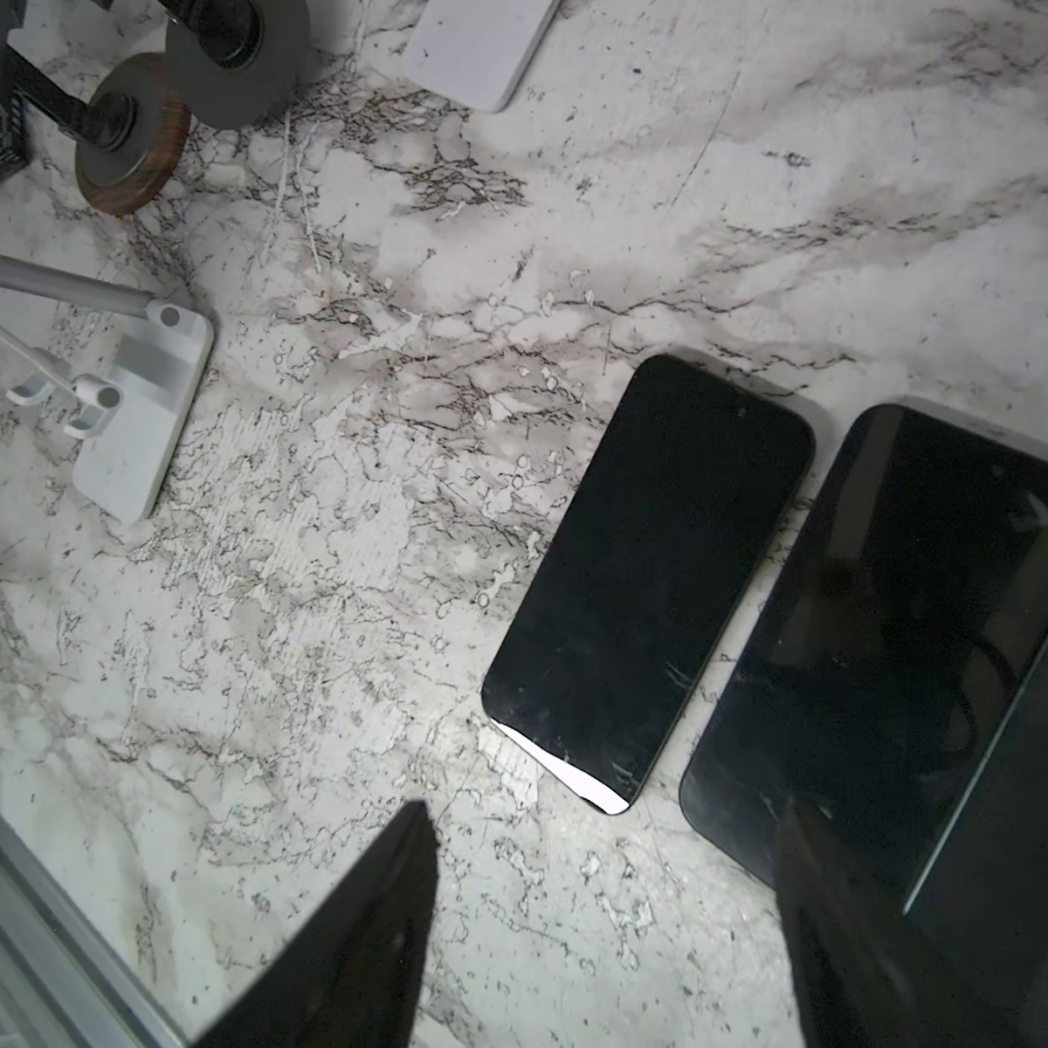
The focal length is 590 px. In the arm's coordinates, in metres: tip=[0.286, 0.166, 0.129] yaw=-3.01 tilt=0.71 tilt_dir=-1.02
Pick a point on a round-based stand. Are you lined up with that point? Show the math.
Round-based stand: pixel (123, 176)
Where the gripper would land if it went straight down: (705, 718)
Error right in the image ≈ -0.326 m
Error up in the image ≈ 0.270 m
Image right, in the arm's axes = (cos(yaw), sin(yaw)) = (cos(-3.01), sin(-3.01)) = (-0.991, -0.131)
Image up, in the arm's axes = (-sin(yaw), cos(yaw)) = (0.131, -0.991)
Move = error right * image right + error up * image up = -0.326 * (-0.991, -0.131) + 0.270 * (0.131, -0.991) = (0.358, -0.225) m
Goal = tip + move = (0.286, 0.166) + (0.358, -0.225) = (0.644, -0.059) m
Distance to move = sqrt(0.358^2 + (-0.225)^2) = 0.423 m
Lined up (within 0.02 m)? 0.423 >= 0.02, so no
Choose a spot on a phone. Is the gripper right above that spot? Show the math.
Phone: pixel (699, 464)
Where the gripper would land if it went straight down: (705, 718)
Error right in the image ≈ 0.002 m
Error up in the image ≈ 0.081 m
Image right, in the arm's axes = (cos(yaw), sin(yaw)) = (cos(-3.01), sin(-3.01)) = (-0.991, -0.131)
Image up, in the arm's axes = (-sin(yaw), cos(yaw)) = (0.131, -0.991)
Move = error right * image right + error up * image up = 0.002 * (-0.991, -0.131) + 0.081 * (0.131, -0.991) = (0.009, -0.081) m
Goal = tip + move = (0.286, 0.166) + (0.009, -0.081) = (0.295, 0.085) m
Distance to move = sqrt(0.009^2 + (-0.081)^2) = 0.081 m
Lined up (within 0.02 m)? 0.081 >= 0.02, so no
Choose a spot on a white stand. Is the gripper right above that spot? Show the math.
White stand: pixel (152, 405)
Where the gripper would land if it went straight down: (705, 718)
Error right in the image ≈ -0.287 m
Error up in the image ≈ 0.137 m
Image right, in the arm's axes = (cos(yaw), sin(yaw)) = (cos(-3.01), sin(-3.01)) = (-0.991, -0.131)
Image up, in the arm's axes = (-sin(yaw), cos(yaw)) = (0.131, -0.991)
Move = error right * image right + error up * image up = -0.287 * (-0.991, -0.131) + 0.137 * (0.131, -0.991) = (0.302, -0.098) m
Goal = tip + move = (0.286, 0.166) + (0.302, -0.098) = (0.588, 0.068) m
Distance to move = sqrt(0.302^2 + (-0.098)^2) = 0.318 m
Lined up (within 0.02 m)? 0.318 >= 0.02, so no
